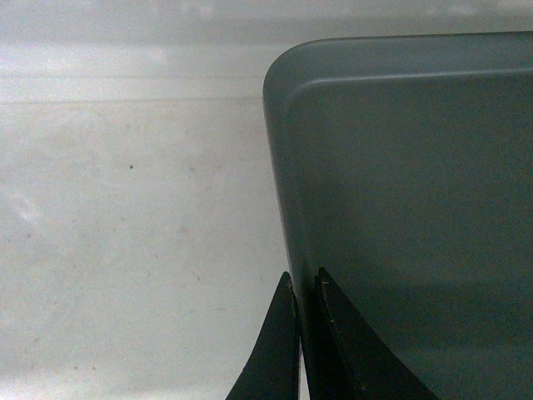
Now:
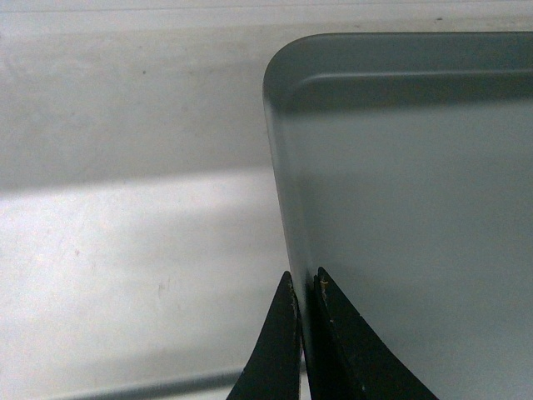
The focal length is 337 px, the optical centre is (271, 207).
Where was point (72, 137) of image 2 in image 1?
[23, 278]
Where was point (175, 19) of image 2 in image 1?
[174, 89]
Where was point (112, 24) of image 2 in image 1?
[92, 93]
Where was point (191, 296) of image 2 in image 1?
out of view
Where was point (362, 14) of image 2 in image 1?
hidden
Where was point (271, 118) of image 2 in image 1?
moved
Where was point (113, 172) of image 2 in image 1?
[79, 345]
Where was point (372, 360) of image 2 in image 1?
on the gripper
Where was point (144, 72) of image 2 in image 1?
[131, 165]
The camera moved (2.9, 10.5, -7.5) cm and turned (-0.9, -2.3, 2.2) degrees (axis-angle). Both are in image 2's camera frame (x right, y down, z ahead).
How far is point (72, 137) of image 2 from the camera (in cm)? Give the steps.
In image 1: (23, 278)
Lens distortion: small
With the camera's turn undone = (23, 278) rotated by (0.9, 2.3, -2.2) degrees = (47, 280)
Shift in y = 280 − 137 = 143 px
Pixels from centre = 280 − 207 = 73 px
Depth = (focal length × move down − pixels from centre × move ahead) ÷ shift = (337 × 10.5 − 73 × (-7.5)) ÷ 143 = (3538.5 − (-547.5)) ÷ 143 = 4086 ÷ 143 = 28.6 cm
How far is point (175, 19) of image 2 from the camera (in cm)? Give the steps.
In image 1: (174, 89)
Lens distortion: small
With the camera's turn undone = (174, 89) rotated by (0.9, 2.3, -2.2) degrees = (183, 88)
Shift in y = 88 − 19 = 69 px
Pixels from centre = 88 − 207 = -119 px
Depth = (focal length × move down − pixels from centre × move ahead) ÷ shift = (337 × 10.5 − (-119) × (-7.5)) ÷ 69 = (3538.5 − 892.5) ÷ 69 = 2646 ÷ 69 = 38.3 cm
